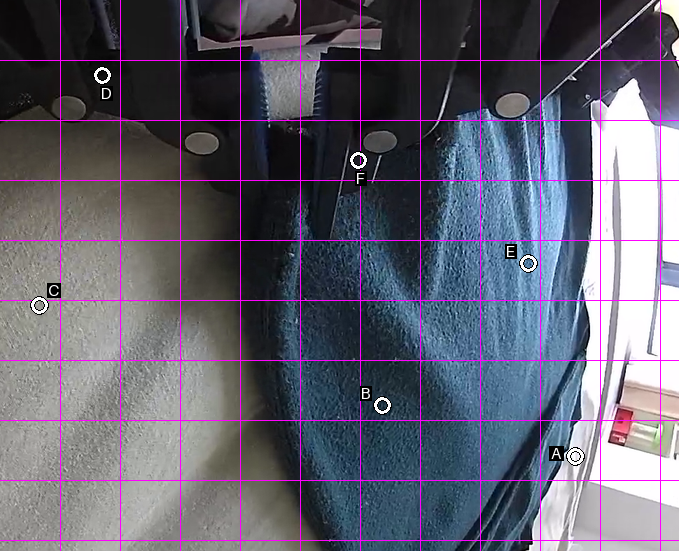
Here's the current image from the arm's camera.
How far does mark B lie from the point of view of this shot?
187 mm

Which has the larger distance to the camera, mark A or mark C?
mark A

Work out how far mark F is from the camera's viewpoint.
95 mm

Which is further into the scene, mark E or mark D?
mark E

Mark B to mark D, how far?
167 mm

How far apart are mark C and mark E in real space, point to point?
319 mm

